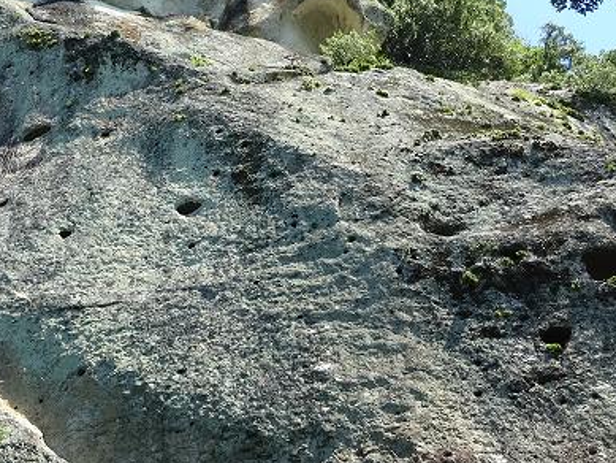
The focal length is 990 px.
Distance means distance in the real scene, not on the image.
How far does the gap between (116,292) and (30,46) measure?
688cm

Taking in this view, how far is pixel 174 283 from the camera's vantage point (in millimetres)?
13742

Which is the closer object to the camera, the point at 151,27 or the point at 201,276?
the point at 201,276

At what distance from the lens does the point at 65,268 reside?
14274 millimetres

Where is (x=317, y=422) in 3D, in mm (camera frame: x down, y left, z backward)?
(2212, -100, -11585)

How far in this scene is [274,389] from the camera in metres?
12.1

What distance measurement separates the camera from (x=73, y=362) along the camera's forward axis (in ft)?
42.4

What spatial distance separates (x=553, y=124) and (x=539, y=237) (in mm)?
5403

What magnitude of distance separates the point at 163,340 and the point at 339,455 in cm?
301

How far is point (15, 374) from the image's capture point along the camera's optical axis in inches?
515

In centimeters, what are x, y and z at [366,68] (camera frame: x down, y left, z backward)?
(-304, -107, -1883)

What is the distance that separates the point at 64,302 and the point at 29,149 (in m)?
4.12

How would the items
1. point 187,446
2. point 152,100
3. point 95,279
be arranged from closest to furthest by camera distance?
1. point 187,446
2. point 95,279
3. point 152,100

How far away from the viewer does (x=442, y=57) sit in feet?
92.7

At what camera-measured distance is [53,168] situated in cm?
1617

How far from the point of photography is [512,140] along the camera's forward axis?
15.1 m

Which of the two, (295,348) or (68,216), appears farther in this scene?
(68,216)

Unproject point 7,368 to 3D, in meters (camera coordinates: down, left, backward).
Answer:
(1.87, 4.10, -13.18)

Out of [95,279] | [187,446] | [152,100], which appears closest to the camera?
[187,446]

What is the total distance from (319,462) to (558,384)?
286 centimetres

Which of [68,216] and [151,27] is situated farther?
[151,27]

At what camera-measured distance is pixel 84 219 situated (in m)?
15.0

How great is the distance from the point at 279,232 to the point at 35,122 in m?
5.73
